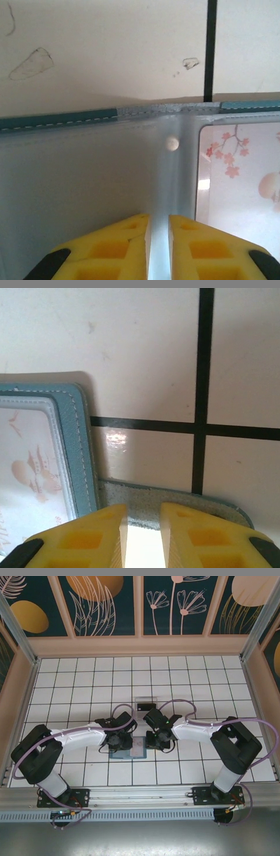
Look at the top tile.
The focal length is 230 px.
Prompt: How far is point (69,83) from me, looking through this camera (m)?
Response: ~0.084 m

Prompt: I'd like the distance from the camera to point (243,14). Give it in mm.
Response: ~87 mm

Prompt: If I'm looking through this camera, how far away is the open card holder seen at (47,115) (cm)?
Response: ~8.6 cm

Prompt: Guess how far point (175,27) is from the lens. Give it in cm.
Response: ~8.5 cm

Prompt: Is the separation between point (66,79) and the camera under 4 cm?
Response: Nope

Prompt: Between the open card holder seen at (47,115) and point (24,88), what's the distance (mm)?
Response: ~12 mm

